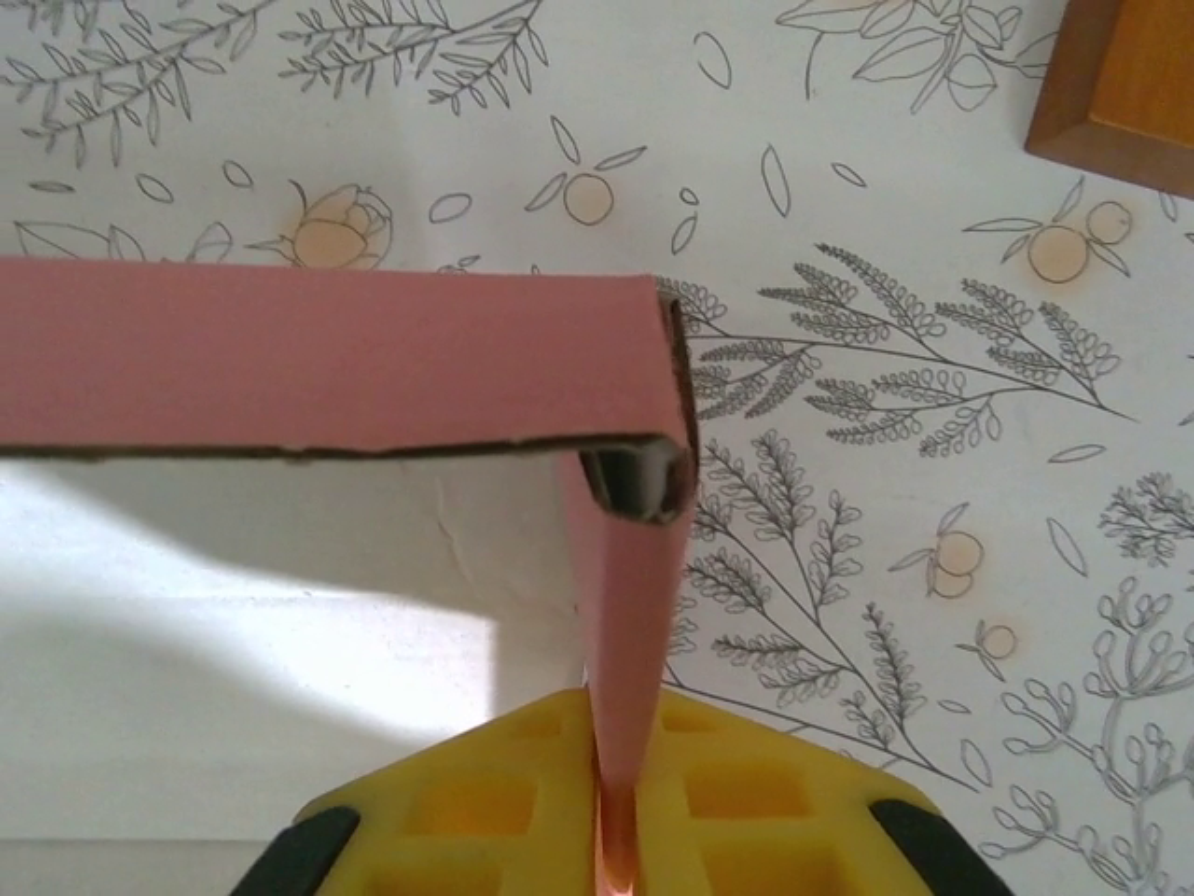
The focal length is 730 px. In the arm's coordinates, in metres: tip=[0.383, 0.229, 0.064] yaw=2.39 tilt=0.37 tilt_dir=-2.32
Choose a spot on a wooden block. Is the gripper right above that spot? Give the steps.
Wooden block: pixel (1112, 116)
Where the gripper would land: (608, 611)
Offset right in the picture: about 0.084 m
Offset up in the picture: about 0.087 m
Picture right, in the arm's axes = (cos(yaw), sin(yaw)) = (cos(2.39), sin(2.39)) = (-0.731, 0.683)
Picture up, in the arm's axes = (-sin(yaw), cos(yaw)) = (-0.683, -0.731)
Move = offset right * picture right + offset up * picture up = 0.084 * (-0.731, 0.683) + 0.087 * (-0.683, -0.731) = (-0.121, -0.006) m
Target = tip + move = (0.383, 0.229) + (-0.121, -0.006) = (0.262, 0.223) m
Length of the move = sqrt((-0.121)^2 + (-0.006)^2) = 0.121 m
Lined up (within 0.02 m)? 0.121 >= 0.02, so no
